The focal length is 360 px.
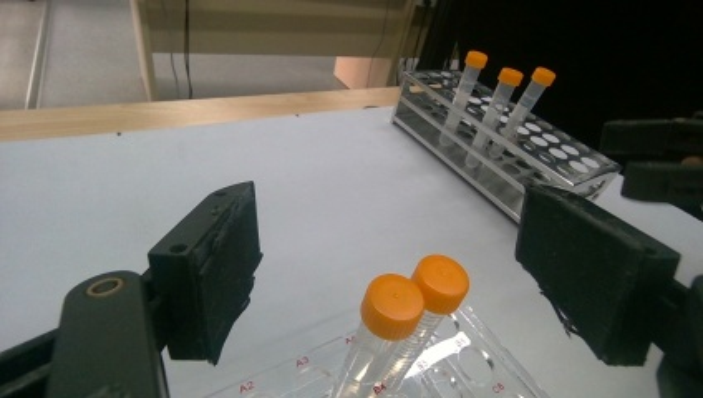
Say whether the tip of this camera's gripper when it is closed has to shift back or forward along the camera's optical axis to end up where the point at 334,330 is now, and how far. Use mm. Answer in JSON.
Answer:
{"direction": "forward", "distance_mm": 132}

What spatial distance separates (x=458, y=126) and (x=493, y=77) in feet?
3.758

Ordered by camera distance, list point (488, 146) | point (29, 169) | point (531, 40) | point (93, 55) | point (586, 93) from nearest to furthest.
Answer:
1. point (29, 169)
2. point (488, 146)
3. point (586, 93)
4. point (531, 40)
5. point (93, 55)

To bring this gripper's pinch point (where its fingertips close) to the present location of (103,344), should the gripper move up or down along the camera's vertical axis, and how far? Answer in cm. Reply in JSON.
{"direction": "down", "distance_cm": 1.9}

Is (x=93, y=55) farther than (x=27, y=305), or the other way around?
(x=93, y=55)

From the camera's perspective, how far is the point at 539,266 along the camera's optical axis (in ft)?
0.300

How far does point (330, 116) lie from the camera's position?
482mm

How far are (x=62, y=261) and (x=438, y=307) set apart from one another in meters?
0.254

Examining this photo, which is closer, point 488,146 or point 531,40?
point 488,146

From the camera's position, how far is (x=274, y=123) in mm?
440

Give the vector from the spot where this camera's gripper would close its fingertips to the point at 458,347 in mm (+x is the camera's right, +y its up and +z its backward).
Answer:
(42, -70, -61)

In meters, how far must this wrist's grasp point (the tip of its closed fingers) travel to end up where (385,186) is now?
0.274

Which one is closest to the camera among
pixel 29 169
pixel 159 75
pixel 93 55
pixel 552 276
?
pixel 552 276

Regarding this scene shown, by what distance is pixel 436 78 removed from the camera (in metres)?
0.462

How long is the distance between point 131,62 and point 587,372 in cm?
247.7

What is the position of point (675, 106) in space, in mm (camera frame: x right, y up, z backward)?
(824, 234, -907)

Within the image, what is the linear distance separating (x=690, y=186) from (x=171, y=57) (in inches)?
64.51

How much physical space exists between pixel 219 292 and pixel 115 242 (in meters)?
0.237

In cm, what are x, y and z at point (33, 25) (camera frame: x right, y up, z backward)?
(-193.6, 105.8, -218.6)

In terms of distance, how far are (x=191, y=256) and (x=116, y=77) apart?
7.480ft

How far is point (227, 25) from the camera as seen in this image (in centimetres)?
142.4

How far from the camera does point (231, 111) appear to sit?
481 mm

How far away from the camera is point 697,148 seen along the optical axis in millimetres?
239

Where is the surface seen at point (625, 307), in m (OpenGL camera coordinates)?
(0.052, -0.021, -0.068)

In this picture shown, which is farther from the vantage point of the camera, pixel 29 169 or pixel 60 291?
pixel 29 169

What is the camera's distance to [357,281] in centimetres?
28.0

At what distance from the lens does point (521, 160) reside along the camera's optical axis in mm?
360
